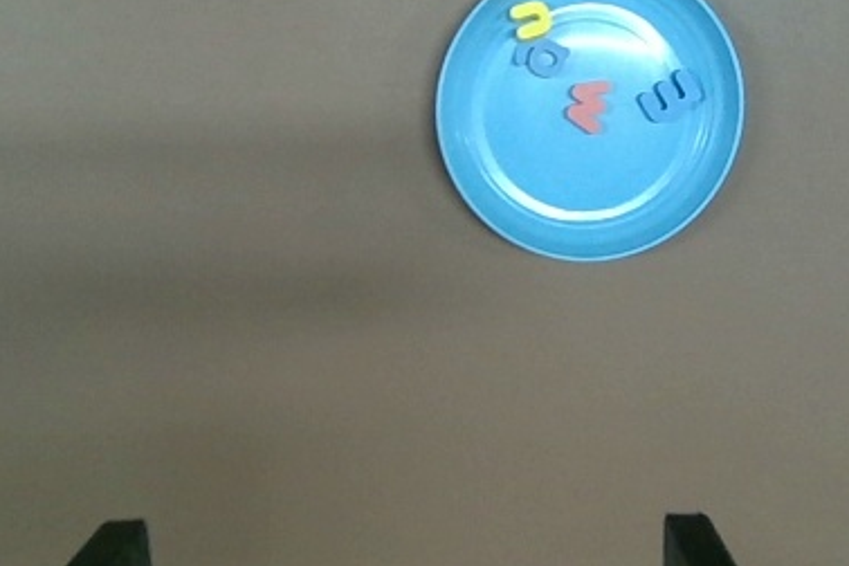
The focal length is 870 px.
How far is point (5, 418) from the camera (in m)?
0.63
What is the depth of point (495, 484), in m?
0.64
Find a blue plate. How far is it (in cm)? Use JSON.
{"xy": [589, 84], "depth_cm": 56.9}
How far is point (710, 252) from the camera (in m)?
0.60
